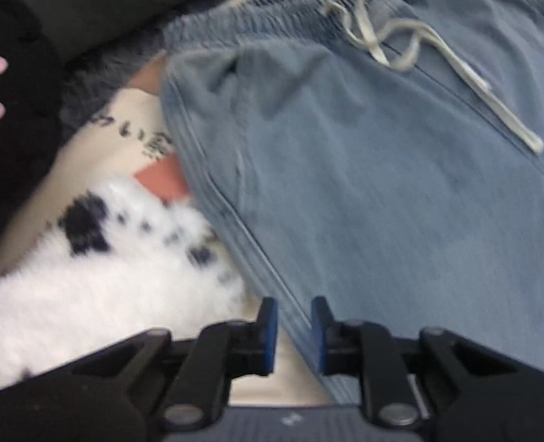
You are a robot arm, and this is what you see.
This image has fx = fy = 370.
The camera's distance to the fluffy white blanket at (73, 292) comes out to 182 mm.
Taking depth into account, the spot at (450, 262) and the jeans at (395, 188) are 69 mm apart.
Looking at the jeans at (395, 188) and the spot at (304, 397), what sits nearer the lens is the spot at (304, 397).
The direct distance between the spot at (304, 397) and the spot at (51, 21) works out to 329 mm.
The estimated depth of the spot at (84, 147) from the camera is 239 mm.
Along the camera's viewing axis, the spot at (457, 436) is 49 mm out.
